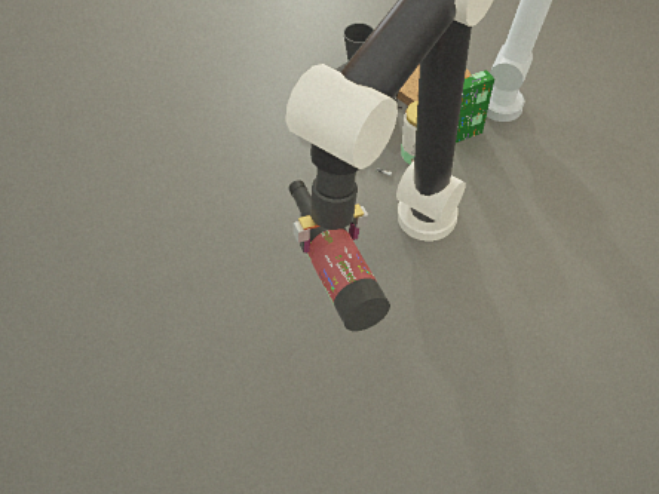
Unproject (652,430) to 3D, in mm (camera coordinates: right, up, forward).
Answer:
(599, -342, 1140)

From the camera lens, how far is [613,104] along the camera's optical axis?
162.6 cm

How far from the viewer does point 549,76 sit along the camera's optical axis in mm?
1695

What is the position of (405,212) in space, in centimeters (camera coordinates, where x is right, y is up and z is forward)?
(17.1, 7.6, 140.3)

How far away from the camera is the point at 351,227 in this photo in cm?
103.3

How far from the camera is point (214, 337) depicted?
1287 millimetres

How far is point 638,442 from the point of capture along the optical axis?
1.129 metres

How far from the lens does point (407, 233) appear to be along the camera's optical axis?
140.7 cm

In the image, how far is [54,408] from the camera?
1218mm

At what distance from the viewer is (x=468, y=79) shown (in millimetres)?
1436

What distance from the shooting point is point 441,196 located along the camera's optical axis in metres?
1.295

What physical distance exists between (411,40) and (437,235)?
1.985 feet

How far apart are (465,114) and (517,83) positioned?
15.0 cm

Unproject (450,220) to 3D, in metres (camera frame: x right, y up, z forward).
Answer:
(0.269, 0.059, 1.387)

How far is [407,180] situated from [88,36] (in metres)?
1.093

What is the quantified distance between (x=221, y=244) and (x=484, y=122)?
70.6cm

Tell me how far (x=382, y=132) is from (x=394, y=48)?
0.371ft
